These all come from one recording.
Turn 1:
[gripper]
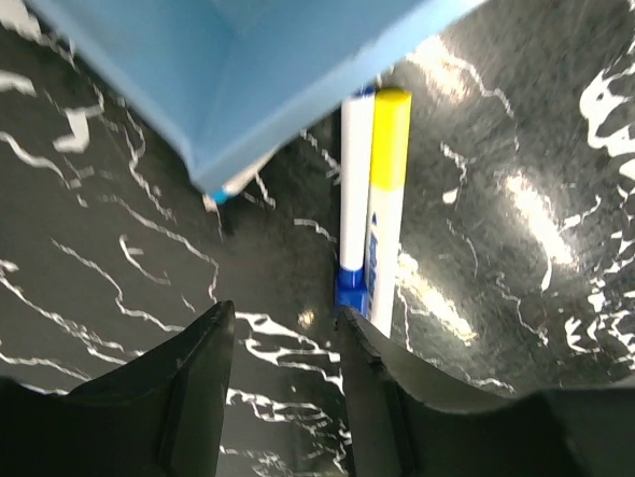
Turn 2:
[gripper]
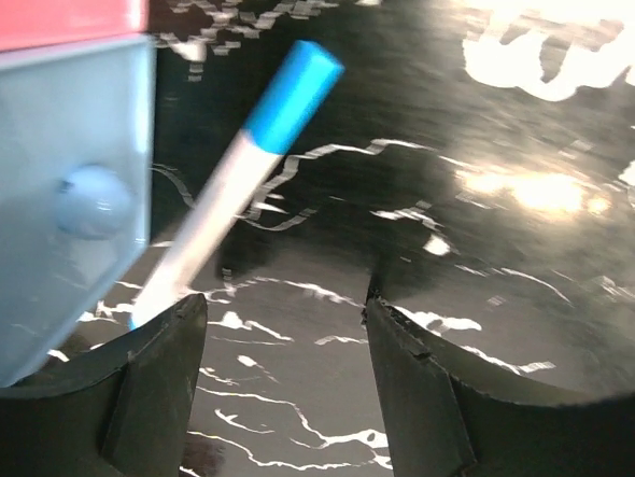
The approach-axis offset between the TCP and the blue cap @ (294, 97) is one inch.
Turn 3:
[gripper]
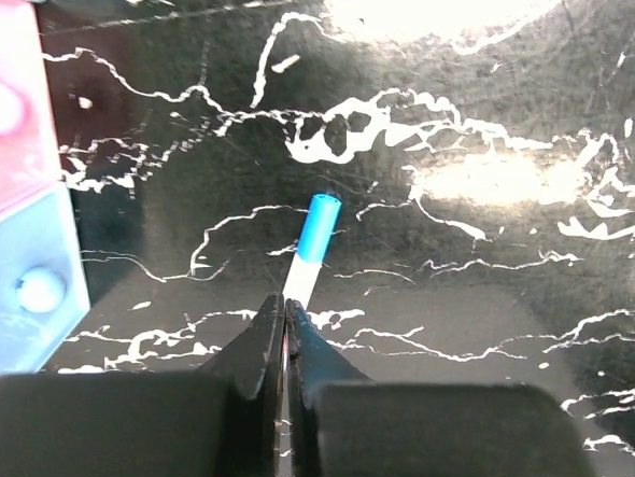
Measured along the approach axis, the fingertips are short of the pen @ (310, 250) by two inches.
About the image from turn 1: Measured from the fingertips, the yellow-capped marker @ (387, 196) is two inches away.
